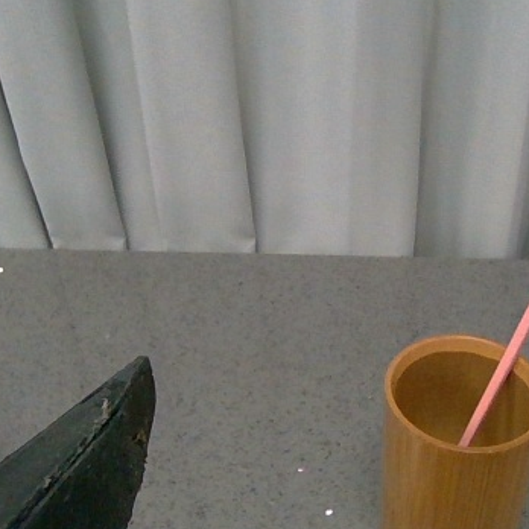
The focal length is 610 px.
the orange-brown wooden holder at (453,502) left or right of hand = right
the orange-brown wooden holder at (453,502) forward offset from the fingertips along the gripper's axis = 116 millimetres
